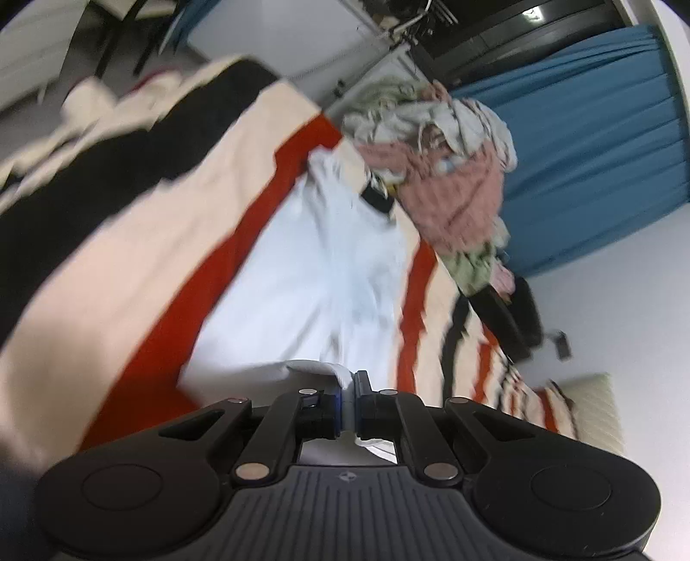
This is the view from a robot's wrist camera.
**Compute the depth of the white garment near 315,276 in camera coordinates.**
46.2cm

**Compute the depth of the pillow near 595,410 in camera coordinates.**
121.8cm

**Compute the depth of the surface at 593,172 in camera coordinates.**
145.4cm

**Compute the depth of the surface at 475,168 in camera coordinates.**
117.3cm

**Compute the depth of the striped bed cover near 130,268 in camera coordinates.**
25.7cm

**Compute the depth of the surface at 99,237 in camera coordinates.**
23.0cm

